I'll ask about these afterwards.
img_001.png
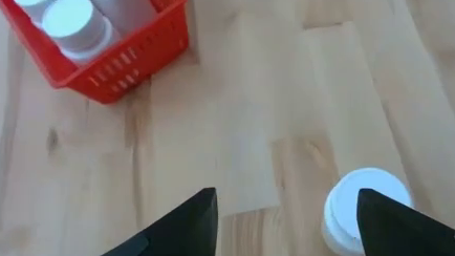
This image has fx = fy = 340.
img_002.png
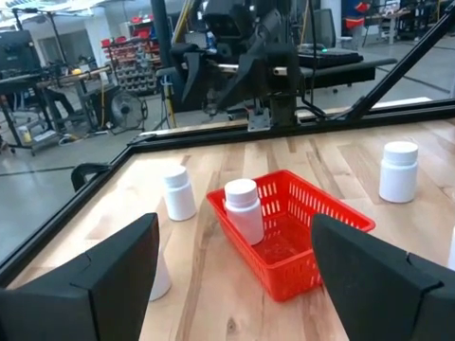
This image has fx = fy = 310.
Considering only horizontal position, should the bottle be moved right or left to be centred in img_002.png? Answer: Left
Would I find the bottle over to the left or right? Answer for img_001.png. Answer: Left
